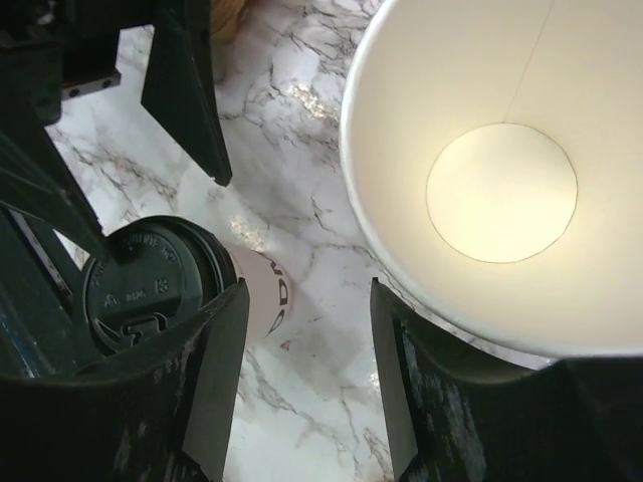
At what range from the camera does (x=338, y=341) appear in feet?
0.913

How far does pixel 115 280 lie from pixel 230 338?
98 mm

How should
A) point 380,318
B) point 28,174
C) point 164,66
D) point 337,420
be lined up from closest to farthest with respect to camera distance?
point 380,318 → point 28,174 → point 164,66 → point 337,420

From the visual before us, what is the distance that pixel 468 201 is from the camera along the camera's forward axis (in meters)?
0.173

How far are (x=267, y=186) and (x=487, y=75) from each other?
20.2cm

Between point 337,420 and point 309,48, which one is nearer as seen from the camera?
point 337,420

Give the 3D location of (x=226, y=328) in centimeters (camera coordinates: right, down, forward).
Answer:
(-2.9, 2.6, 11.8)

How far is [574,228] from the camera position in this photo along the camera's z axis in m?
0.153

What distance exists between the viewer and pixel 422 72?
0.105m

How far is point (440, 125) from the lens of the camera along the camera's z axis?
146 millimetres

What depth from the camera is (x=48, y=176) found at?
0.511ft

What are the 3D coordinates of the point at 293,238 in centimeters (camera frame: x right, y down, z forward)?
(-2.3, -0.3, 29.3)

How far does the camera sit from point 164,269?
0.596ft

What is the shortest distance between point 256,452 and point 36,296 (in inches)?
9.94

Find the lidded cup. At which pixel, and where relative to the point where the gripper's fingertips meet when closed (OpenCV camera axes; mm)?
(141, 286), offset (-80, 1, 35)

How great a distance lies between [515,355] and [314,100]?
0.225 meters

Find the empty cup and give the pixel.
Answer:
(502,171)

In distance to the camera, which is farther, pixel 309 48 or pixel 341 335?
pixel 309 48

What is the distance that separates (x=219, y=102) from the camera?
321mm
